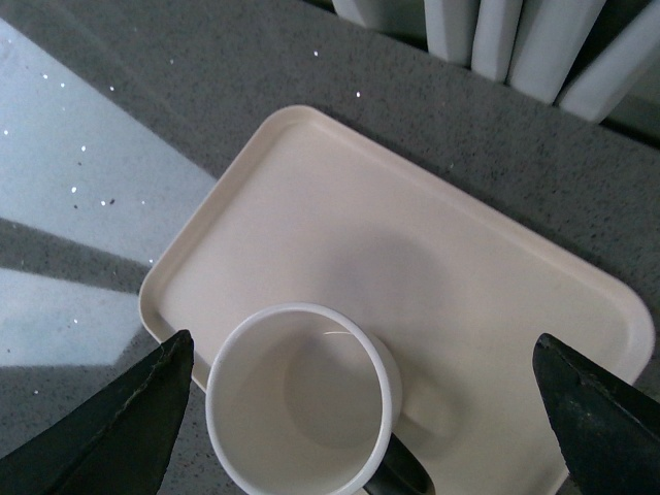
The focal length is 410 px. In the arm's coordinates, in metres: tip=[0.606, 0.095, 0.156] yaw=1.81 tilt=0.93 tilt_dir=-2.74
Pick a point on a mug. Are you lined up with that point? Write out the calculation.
Mug: at (303, 389)
Going straight down, the gripper lands at: (388, 379)
Gap right in the image ≈ -0.063 m
Gap up in the image ≈ 0.002 m
Image right, in the arm's axes = (cos(yaw), sin(yaw)) = (cos(1.81), sin(1.81)) = (-0.237, 0.972)
Image up, in the arm's axes = (-sin(yaw), cos(yaw)) = (-0.972, -0.237)
Move = gap right * image right + gap up * image up = -0.063 * (-0.237, 0.972) + 0.002 * (-0.972, -0.237) = (0.013, -0.062) m
Target = tip + move = (0.606, 0.095) + (0.013, -0.062) = (0.619, 0.033) m
Length of the move = sqrt(0.013^2 + (-0.062)^2) = 0.063 m
Lined up (within 0.02 m)? 0.063 >= 0.02, so no
